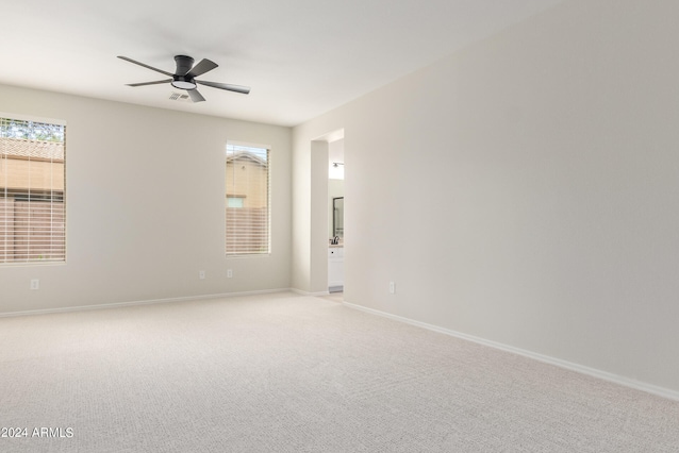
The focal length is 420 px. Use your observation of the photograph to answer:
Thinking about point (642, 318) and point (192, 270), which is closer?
point (642, 318)

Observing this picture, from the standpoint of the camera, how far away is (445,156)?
426cm

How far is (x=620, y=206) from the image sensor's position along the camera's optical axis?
2.89 m

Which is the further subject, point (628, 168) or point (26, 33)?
point (26, 33)

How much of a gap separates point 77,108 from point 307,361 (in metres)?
4.52

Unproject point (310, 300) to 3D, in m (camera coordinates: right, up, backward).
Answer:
(-0.43, -1.07, -6.17)

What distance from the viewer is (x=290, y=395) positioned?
2.64 metres

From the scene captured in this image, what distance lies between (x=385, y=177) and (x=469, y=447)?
346 cm

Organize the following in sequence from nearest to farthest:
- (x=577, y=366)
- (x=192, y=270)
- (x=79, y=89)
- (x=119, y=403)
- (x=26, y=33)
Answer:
(x=119, y=403) < (x=577, y=366) < (x=26, y=33) < (x=79, y=89) < (x=192, y=270)

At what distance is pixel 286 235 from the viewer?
7094 mm

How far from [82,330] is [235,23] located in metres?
3.38

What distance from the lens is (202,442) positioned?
205cm

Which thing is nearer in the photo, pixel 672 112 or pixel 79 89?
pixel 672 112

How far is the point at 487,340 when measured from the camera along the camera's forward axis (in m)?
3.79

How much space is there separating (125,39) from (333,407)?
11.8 ft

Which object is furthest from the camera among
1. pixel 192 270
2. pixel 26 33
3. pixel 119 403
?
pixel 192 270

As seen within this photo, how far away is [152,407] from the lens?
8.05ft

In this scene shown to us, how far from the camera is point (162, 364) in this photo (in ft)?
10.7

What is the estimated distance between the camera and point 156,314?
5.18 meters

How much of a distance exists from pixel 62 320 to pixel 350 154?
156 inches

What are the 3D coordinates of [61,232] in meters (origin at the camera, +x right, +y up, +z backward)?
(-3.52, -0.07, -5.37)

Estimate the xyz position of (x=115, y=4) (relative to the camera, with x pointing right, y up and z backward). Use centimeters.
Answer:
(-171, 169, -323)

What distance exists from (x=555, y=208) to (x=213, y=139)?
16.1 feet
